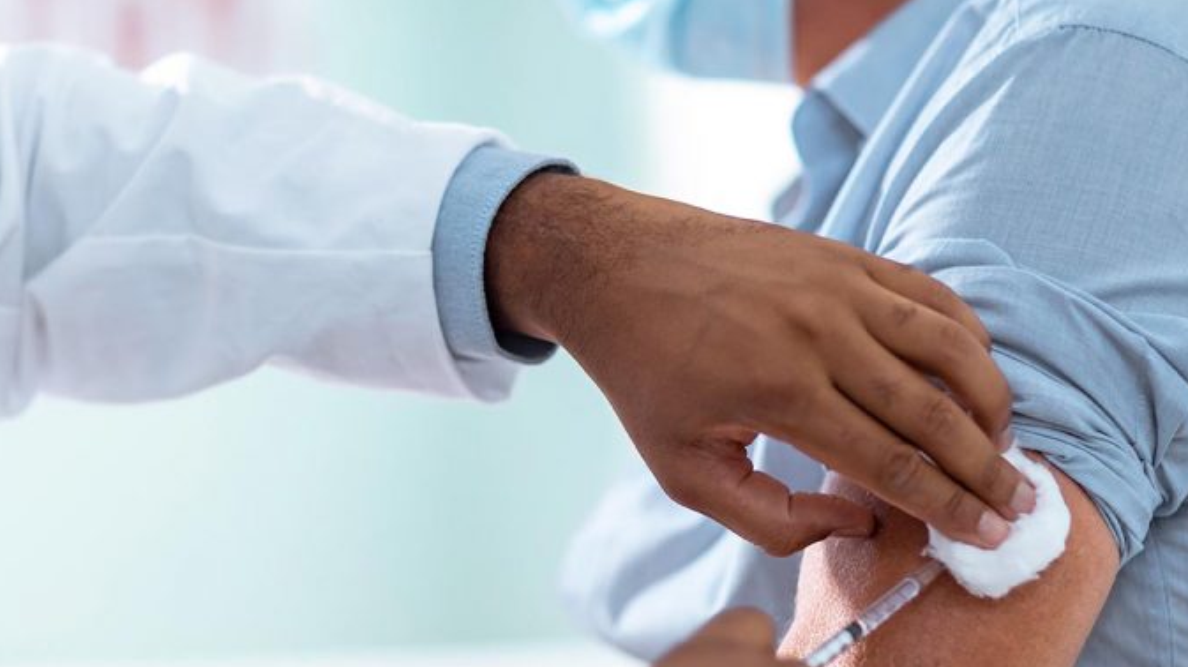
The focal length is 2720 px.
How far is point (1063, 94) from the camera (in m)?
1.047
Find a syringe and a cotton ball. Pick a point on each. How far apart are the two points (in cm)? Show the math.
Syringe: at (876, 614), depth ≈ 100.2 cm
Cotton ball: at (1017, 544), depth ≈ 97.1 cm
Gap across the image ≈ 5.4 cm
Depth gap = 100.2 - 97.1 = 3.1 cm
Distance = √(gap across the image² + depth gap²) = √(5.4² + 3.1²) = 6.2 cm
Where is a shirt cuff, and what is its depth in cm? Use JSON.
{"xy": [472, 253], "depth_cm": 113.2}
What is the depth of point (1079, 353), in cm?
100.8
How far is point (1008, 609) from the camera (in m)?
0.986
